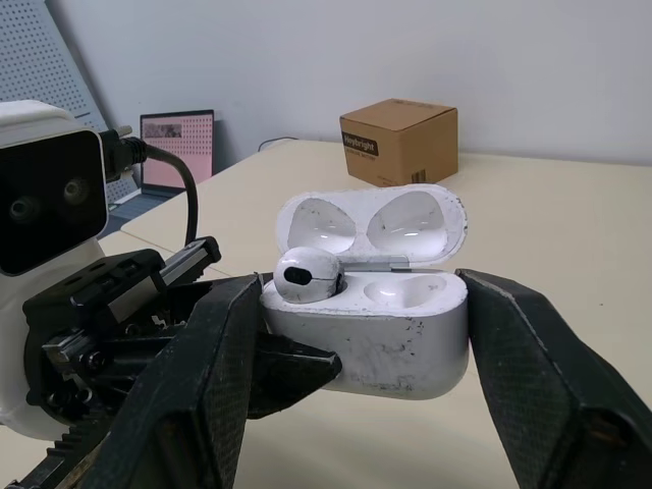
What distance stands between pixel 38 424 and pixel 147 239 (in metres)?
0.491

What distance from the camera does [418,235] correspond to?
111mm

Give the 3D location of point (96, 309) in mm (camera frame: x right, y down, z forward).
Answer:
(-69, 19, 119)

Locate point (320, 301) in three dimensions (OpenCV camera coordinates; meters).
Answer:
(-0.002, 0.014, 0.100)

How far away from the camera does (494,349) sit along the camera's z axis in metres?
0.080

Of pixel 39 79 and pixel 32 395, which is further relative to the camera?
pixel 39 79

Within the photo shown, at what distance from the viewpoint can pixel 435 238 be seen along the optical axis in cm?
10.8

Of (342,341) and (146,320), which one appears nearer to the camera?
(342,341)

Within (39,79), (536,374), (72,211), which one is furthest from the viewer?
(39,79)

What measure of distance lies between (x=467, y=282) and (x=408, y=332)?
21 millimetres

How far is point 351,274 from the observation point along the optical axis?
0.110 m

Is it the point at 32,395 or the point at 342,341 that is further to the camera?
the point at 32,395

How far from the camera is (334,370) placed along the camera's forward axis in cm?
9.5

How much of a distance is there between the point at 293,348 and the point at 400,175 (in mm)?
456

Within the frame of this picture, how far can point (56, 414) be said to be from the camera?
12.7cm

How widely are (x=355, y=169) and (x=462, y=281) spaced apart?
1.759ft

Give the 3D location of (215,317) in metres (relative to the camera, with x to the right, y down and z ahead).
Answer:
(-0.020, 0.013, 0.073)

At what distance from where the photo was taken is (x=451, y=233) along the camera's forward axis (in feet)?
0.349

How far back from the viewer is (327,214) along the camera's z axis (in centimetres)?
11.7

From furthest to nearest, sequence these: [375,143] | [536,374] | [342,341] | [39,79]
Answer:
[39,79] → [375,143] → [342,341] → [536,374]

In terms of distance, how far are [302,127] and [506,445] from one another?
81.0 centimetres

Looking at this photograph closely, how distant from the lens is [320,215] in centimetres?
11.8
